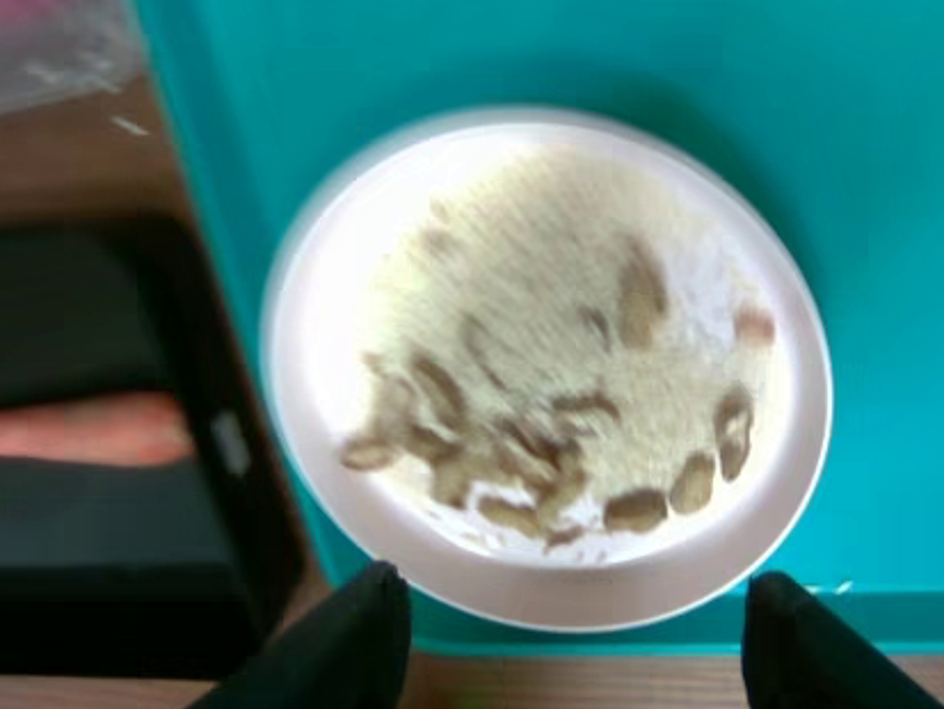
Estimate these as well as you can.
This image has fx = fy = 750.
Q: If the soft orange carrot were slid straight up to the top edge of the photo, would it still be in the left half?
A: yes
Q: If you stood in front of the camera, facing it, which way, left or right, would you turn your head to look straight at the matte black tray seen at <51, 316>?
A: right
